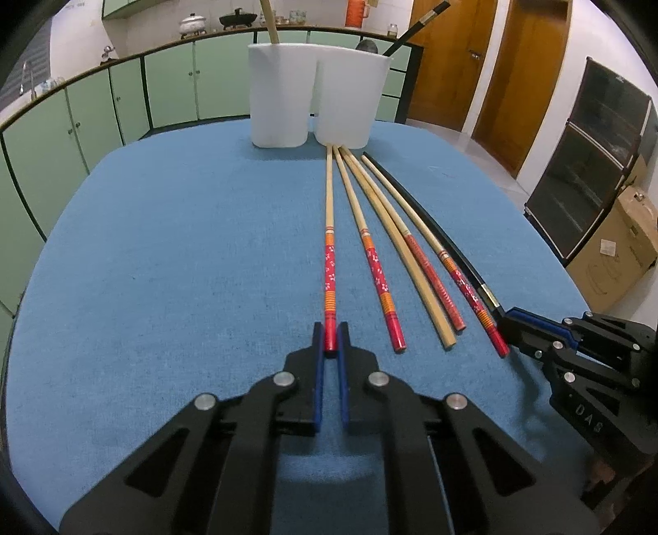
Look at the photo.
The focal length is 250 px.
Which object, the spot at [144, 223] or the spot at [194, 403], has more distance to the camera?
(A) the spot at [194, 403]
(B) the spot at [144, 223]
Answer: B
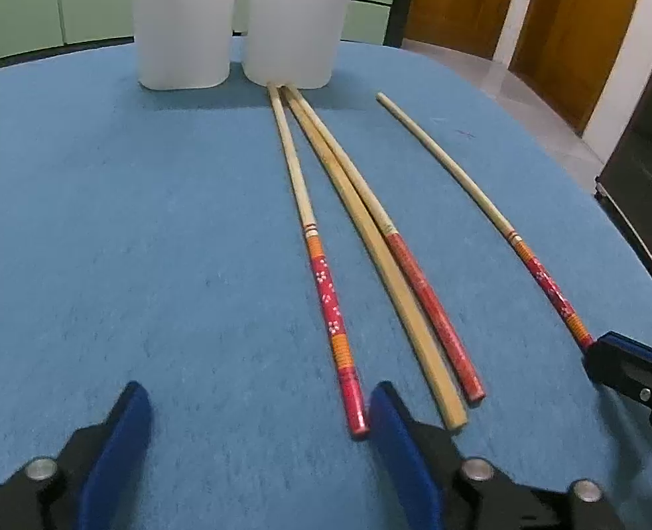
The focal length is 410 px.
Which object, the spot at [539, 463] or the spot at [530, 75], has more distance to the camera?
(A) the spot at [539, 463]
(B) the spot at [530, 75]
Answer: B
